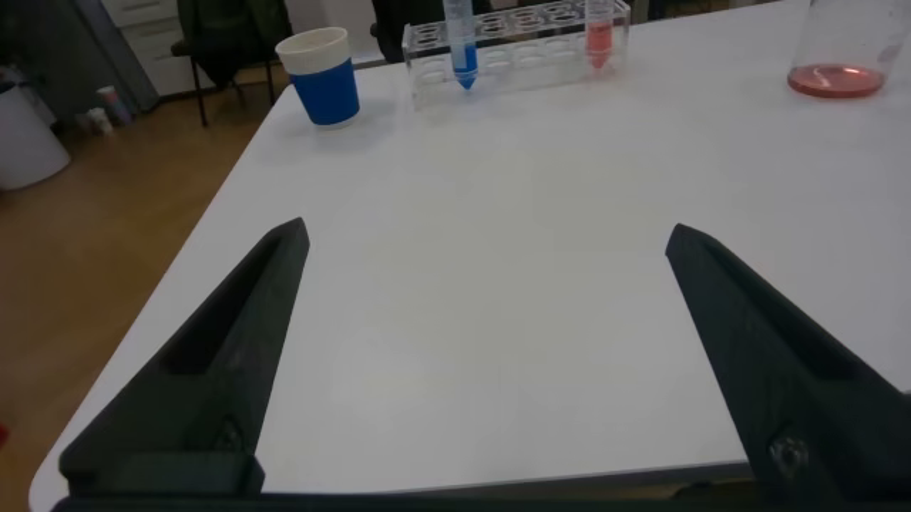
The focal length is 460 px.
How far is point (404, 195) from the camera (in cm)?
40.0
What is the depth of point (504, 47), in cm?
54.3
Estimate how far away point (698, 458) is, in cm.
20.9
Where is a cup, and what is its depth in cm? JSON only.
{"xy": [315, 54], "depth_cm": 45.7}
